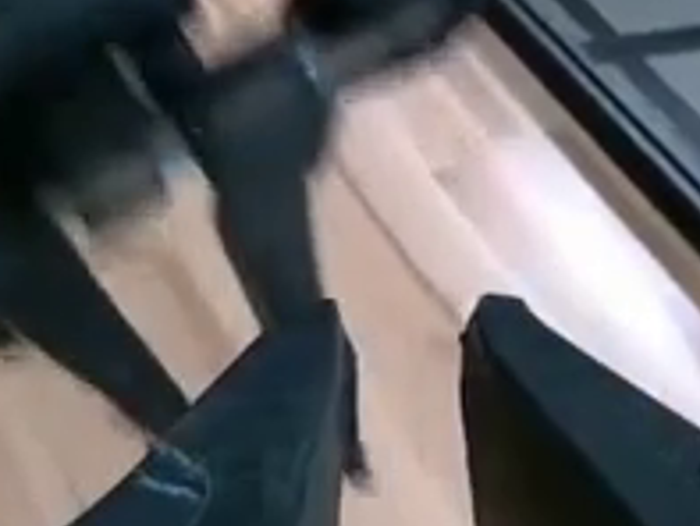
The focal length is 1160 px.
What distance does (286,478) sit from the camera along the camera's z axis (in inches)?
2.84

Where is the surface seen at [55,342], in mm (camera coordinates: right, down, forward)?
(-57, 15, 222)

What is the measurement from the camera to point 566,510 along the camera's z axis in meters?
0.08

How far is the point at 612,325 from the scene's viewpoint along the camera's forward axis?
0.50 m

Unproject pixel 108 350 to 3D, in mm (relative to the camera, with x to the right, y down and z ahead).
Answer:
(-47, 17, 226)

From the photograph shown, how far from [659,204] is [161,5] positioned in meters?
0.40

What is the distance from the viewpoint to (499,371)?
9.2 cm

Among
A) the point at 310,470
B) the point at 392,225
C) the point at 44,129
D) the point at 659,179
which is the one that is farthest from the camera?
the point at 659,179

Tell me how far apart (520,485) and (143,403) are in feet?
0.49

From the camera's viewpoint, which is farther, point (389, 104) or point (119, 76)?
point (389, 104)

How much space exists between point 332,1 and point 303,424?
0.552 feet

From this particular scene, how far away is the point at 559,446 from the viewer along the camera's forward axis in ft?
0.26

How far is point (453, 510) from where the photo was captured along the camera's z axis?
0.42 meters

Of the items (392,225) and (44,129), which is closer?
(44,129)

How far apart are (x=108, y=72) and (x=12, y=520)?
8.30 inches

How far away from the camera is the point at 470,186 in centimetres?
54.1

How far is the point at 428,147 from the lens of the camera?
21.74 inches

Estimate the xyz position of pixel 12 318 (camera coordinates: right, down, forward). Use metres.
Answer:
(-0.064, 0.010, 0.217)

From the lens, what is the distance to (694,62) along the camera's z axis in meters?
2.25

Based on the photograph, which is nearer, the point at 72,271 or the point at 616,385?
the point at 616,385

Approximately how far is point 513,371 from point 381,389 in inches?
14.15

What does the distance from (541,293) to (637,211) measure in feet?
0.27

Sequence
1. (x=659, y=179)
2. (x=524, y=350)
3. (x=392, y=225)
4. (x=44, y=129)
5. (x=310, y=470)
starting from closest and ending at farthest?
(x=310, y=470)
(x=524, y=350)
(x=44, y=129)
(x=392, y=225)
(x=659, y=179)
